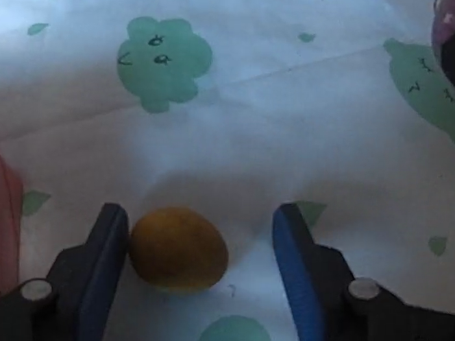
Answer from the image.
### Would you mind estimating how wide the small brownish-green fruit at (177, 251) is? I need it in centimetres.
2.7 cm

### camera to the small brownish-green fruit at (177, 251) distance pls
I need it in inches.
4.0 in

